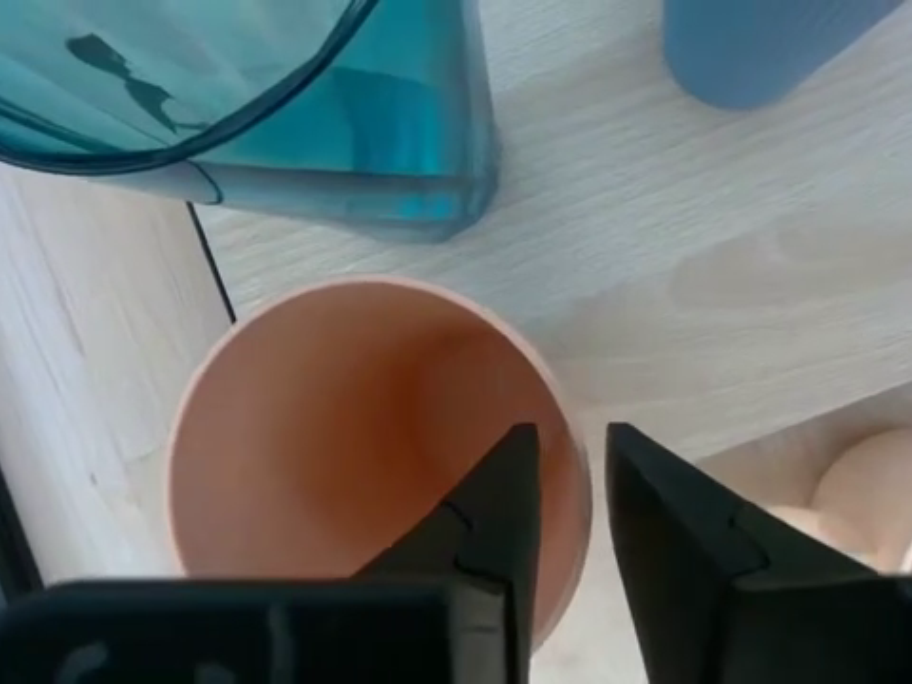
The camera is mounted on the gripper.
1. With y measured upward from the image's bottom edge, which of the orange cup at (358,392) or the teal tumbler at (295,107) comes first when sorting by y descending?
the teal tumbler
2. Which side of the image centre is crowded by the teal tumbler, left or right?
left
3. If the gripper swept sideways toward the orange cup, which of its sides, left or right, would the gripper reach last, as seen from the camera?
left
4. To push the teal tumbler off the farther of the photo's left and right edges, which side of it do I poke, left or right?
left
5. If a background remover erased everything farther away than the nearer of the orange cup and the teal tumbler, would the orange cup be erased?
yes
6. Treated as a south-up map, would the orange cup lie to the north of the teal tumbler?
yes
